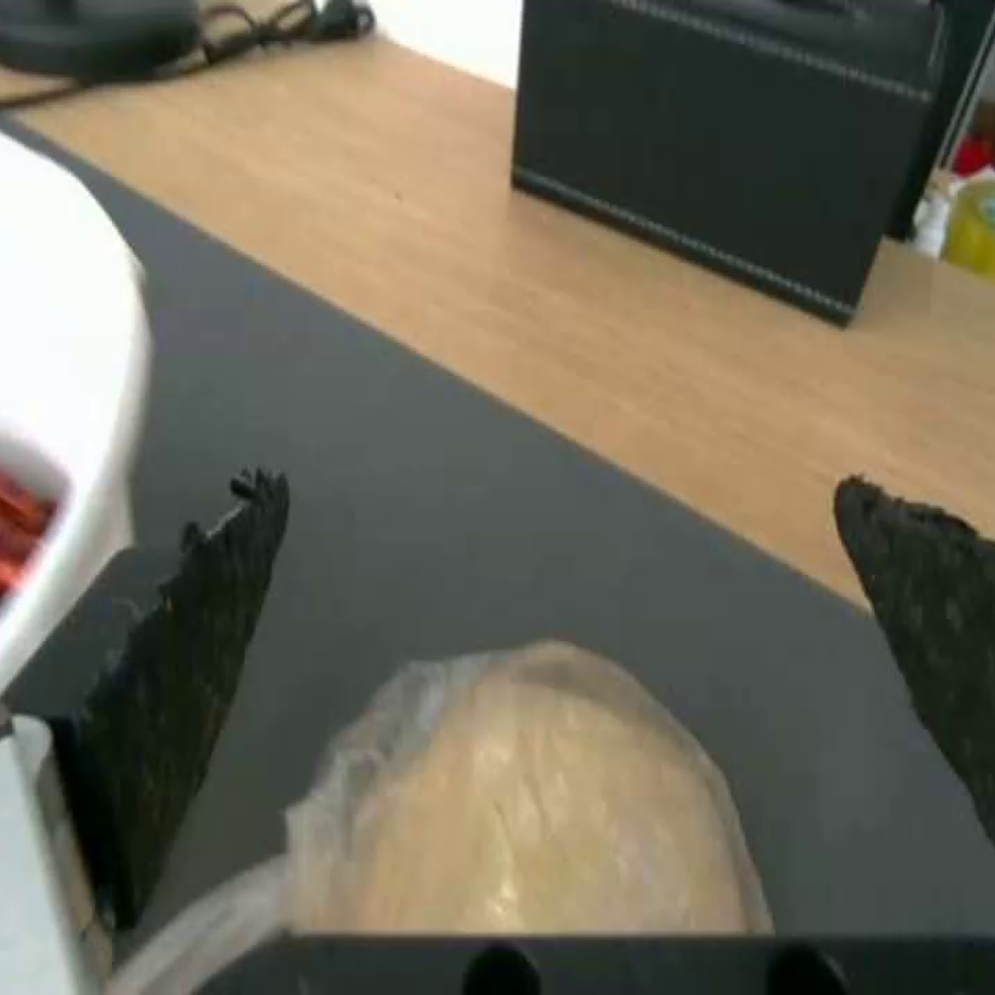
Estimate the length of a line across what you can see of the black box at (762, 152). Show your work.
Actual size ≈ 19.4 cm
Opposite edges: (516, 135), (910, 163)
Size in pixels = √((910 − 516)² + (163 − 135)²) = 395 px
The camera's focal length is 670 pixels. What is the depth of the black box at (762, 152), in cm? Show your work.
Distance from the camera = focal length × actual size / size in pixels = 670 × 19.4 / 395 = 32.9 cm
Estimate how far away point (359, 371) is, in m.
0.274
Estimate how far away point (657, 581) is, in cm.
22.6
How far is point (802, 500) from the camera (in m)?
0.255
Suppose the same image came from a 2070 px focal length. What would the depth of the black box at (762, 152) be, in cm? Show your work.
Distance from the camera = focal length × actual size / size in pixels = 2070 × 19.4 / 395 = 101.7 cm
